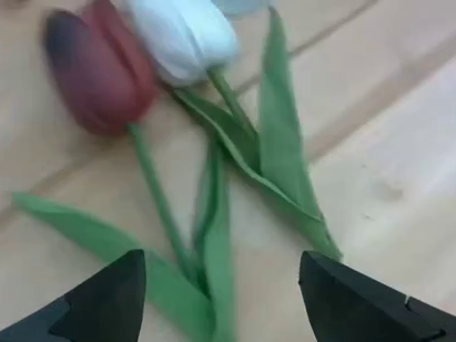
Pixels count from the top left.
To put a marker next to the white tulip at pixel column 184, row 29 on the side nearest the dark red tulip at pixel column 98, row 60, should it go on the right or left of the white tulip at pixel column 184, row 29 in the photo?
Left
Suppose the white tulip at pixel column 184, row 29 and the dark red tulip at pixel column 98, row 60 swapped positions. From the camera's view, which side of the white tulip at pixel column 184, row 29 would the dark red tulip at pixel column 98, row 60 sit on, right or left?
Right
